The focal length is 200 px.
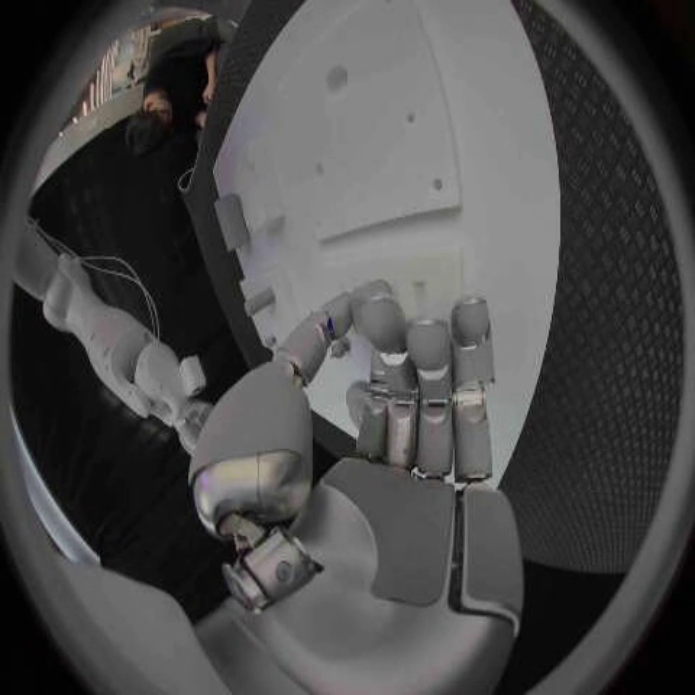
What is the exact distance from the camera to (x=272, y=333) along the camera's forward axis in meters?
0.27

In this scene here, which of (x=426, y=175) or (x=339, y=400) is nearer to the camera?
(x=426, y=175)

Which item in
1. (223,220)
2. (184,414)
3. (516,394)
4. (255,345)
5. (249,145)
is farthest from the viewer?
(255,345)

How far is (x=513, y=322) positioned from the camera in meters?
0.09

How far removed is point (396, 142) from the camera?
8.0 centimetres

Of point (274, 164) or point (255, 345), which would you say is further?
point (255, 345)

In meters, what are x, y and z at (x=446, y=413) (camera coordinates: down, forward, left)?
(0.025, 0.088, -0.047)

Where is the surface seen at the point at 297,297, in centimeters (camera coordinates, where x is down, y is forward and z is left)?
(-4.5, 20.7, 5.7)

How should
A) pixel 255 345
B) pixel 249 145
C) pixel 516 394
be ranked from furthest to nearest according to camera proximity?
1. pixel 255 345
2. pixel 249 145
3. pixel 516 394

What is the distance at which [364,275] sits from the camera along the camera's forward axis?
13.3 cm

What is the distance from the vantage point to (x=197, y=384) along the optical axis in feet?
0.84

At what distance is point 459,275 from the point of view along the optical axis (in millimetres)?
93

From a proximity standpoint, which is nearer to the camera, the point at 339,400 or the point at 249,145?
the point at 249,145

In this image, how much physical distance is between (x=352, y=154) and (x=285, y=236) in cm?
10.5

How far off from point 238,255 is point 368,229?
24.8cm

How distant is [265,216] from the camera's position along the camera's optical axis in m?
0.16

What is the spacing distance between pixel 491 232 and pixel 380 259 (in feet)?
0.22

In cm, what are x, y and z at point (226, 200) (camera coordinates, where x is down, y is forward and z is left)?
(-14.7, 18.9, 15.3)

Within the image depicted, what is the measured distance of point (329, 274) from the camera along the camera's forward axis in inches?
6.21

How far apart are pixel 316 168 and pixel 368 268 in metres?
0.07

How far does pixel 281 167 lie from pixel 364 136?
93 mm

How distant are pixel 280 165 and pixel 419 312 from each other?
0.16 meters

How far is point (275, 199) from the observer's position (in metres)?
0.16
